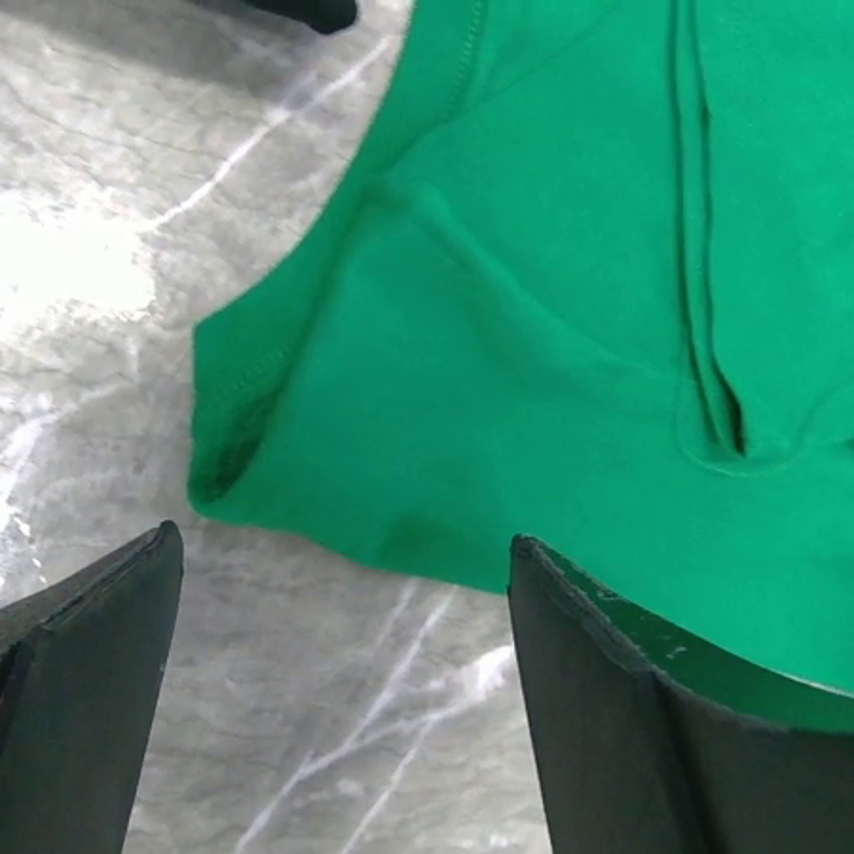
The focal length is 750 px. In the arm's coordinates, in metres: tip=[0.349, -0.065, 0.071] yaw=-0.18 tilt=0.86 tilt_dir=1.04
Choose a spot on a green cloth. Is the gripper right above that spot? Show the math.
Green cloth: at (631, 295)
Going straight down, the gripper lands at: (278, 509)
Error right in the image ≈ 0.112 m
Error up in the image ≈ 0.063 m
Image right, in the arm's axes = (cos(yaw), sin(yaw)) = (cos(-0.18), sin(-0.18)) = (0.984, -0.179)
Image up, in the arm's axes = (-sin(yaw), cos(yaw)) = (0.179, 0.984)
Move = error right × image right + error up × image up = 0.112 × (0.984, -0.179) + 0.063 × (0.179, 0.984) = (0.121, 0.042) m
Goal = tip + move = (0.349, -0.065) + (0.121, 0.042) = (0.470, -0.023) m
Distance to move = √(0.121² + 0.042²) = 0.128 m
Lined up (within 0.02 m)? 0.128 ≥ 0.02, so no
